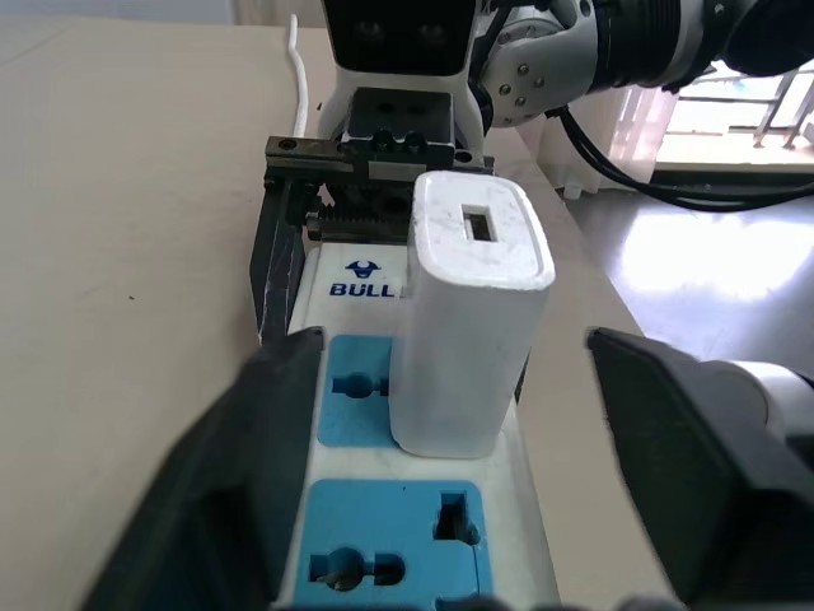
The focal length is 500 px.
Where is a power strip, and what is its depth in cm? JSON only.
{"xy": [420, 511], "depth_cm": 10.1}
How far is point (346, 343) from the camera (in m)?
0.132
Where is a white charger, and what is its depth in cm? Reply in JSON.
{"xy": [464, 331], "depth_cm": 8.9}
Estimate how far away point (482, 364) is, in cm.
9.4
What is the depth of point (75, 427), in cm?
14.5
